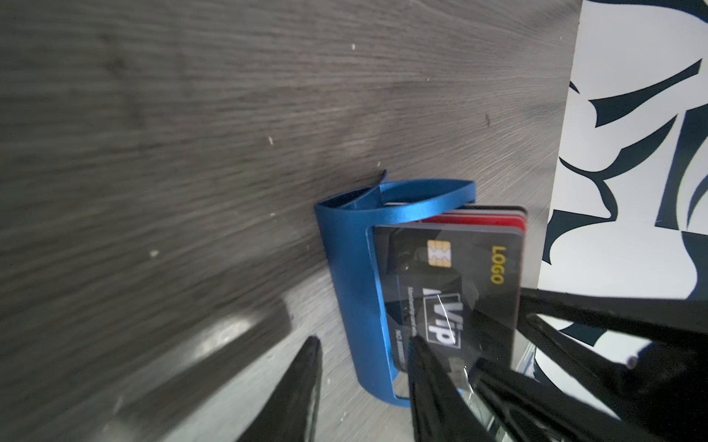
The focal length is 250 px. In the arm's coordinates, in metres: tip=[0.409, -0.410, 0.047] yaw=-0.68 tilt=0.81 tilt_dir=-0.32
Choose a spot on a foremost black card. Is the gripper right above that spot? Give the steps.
Foremost black card: at (460, 283)
Spot straight below the gripper: (320, 326)
Error right in the image ~ 0.032 m
Error up in the image ~ 0.024 m
Image right, in the arm's axes = (cos(yaw), sin(yaw)) = (cos(-0.68), sin(-0.68)) = (0.778, -0.629)
Image up, in the arm's axes = (-sin(yaw), cos(yaw)) = (0.629, 0.778)
Move = error right * image right + error up * image up = 0.032 * (0.778, -0.629) + 0.024 * (0.629, 0.778) = (0.040, -0.001) m
New position = tip + move = (0.409, -0.410) + (0.040, -0.001) = (0.449, -0.411) m
Length of the move = sqrt(0.040**2 + (-0.001)**2) = 0.040 m
Lined up (within 0.02 m)? 0.040 >= 0.02, so no
